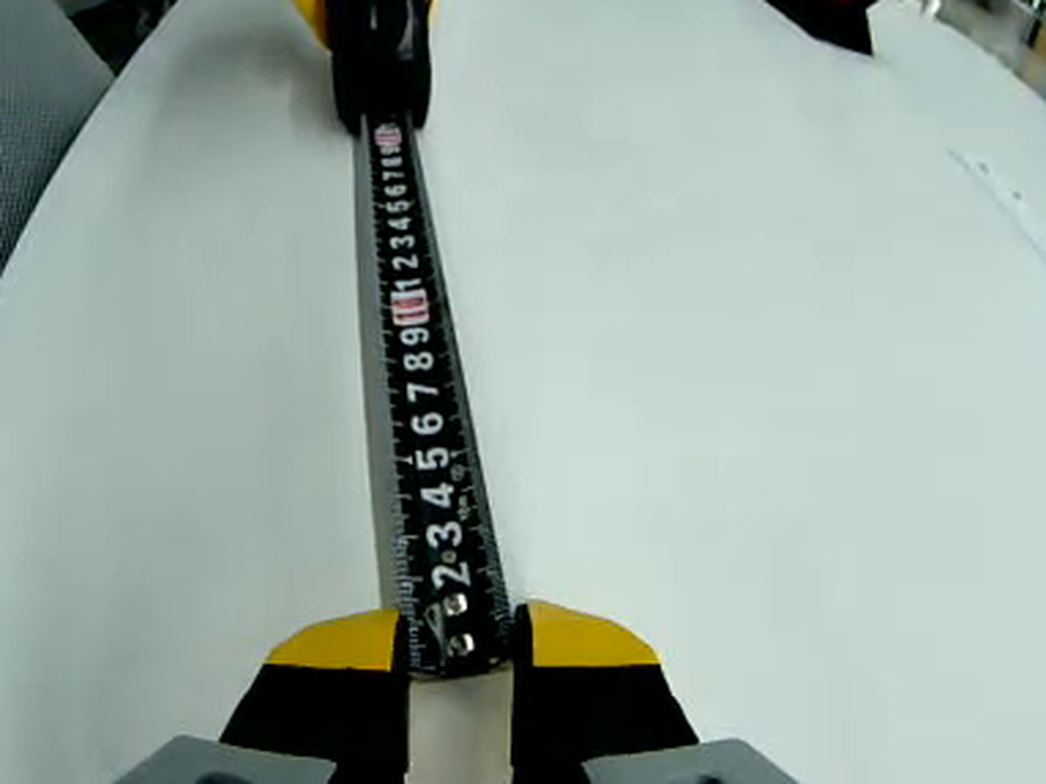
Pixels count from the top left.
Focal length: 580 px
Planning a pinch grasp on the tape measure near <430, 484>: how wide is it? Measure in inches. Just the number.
1.0

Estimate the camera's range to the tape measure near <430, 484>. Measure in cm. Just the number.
13.8

